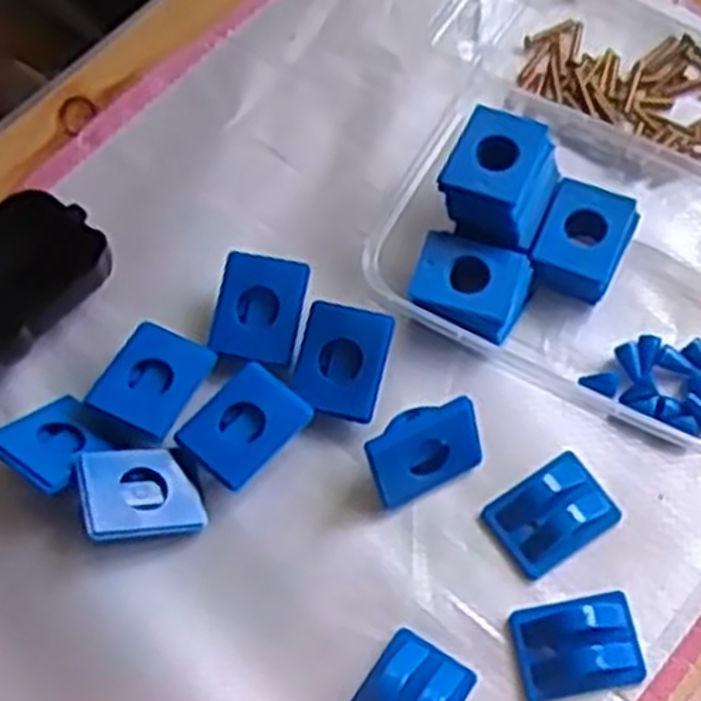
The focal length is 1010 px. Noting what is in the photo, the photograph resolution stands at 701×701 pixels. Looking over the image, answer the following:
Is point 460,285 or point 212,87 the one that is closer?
point 460,285

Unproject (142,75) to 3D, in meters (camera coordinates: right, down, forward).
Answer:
(-0.094, -0.124, 0.493)

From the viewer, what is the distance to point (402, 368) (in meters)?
0.42

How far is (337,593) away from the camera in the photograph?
0.37 metres

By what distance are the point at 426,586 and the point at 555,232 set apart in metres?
0.15

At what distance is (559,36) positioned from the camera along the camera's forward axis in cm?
49.0

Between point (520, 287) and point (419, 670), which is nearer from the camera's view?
point (419, 670)

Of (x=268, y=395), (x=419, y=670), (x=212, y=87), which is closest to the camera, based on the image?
(x=419, y=670)

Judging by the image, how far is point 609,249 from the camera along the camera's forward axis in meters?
0.41

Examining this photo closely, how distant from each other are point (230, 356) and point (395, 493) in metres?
0.09

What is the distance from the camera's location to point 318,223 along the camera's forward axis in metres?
0.45

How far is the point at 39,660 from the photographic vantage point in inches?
14.44

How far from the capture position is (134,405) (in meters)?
0.40

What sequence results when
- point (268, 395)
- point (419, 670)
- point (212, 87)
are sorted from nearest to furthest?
point (419, 670) < point (268, 395) < point (212, 87)

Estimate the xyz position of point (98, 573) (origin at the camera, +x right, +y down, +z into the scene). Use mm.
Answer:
(-94, 84, 376)

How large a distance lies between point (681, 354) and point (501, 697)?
0.15 metres

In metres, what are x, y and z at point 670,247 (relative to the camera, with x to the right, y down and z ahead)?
(0.138, -0.043, 0.433)

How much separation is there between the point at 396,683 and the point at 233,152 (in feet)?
0.81

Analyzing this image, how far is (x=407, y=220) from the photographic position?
412mm

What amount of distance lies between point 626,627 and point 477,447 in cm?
8.8

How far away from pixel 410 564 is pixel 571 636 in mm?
66

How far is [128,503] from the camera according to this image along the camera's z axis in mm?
373

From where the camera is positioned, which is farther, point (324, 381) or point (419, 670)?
point (324, 381)
